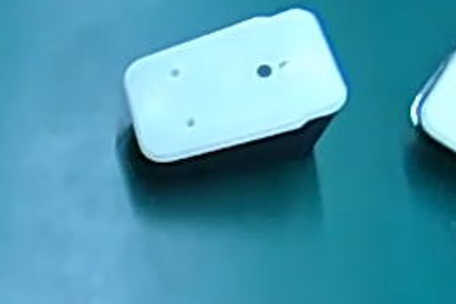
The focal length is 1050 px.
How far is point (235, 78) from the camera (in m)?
0.348
